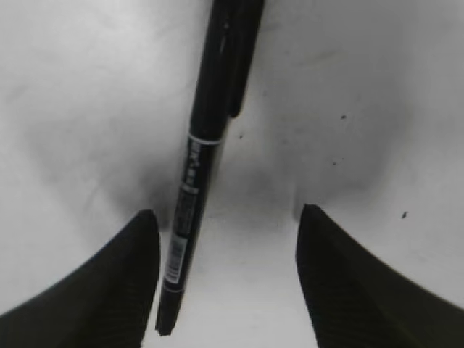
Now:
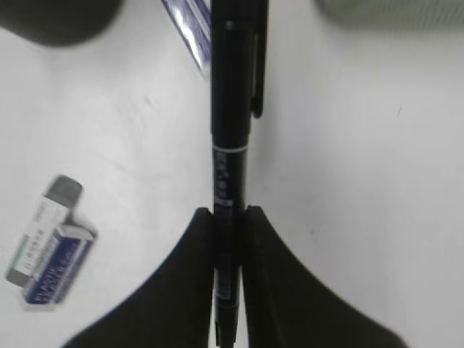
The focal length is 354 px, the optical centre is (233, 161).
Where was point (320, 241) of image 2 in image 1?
[367, 158]
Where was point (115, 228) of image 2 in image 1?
[31, 207]
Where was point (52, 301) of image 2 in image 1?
out of view
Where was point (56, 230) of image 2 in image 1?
out of view
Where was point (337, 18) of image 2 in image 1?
out of view
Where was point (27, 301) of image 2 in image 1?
out of view
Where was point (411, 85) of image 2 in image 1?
out of view
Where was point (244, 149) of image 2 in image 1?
moved
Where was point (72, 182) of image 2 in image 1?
out of view
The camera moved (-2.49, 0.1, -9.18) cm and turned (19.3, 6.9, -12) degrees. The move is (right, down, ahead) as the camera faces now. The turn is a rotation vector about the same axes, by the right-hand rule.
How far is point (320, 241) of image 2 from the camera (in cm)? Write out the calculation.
Match in image 1: (367, 158)
Lens distortion: small
With the camera's turn undone = (367, 158) rotated by (-19.3, -6.9, 12) degrees = (312, 304)
Shift in y = 304 - 241 = 63 px
Pixels from centre = 304 - 161 = 143 px
Depth = (focal length · move down - pixels from centre · move ahead) / shift = (354 · 0.1 - 143 · (-9.18)) / 63 = (35.4 - (-1312.74)) / 63 = 1348.14 / 63 = 21.4 cm
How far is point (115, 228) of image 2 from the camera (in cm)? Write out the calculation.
Match in image 1: (31, 207)
Lens distortion: small
With the camera's turn undone = (31, 207) rotated by (-19.3, -6.9, 12) degrees = (-72, 290)
Shift in x = -72 - 115 = -187 px
Pixels from centre = -72 - 233 = -305 px
Depth = (focal length · move right - pixels from centre · move ahead) / shift = (354 · (-2.49) - (-305) · (-9.18)) / (-187) = (-881.46 - 2799.9) / (-187) = -3681.36 / (-187) = 19.7 cm
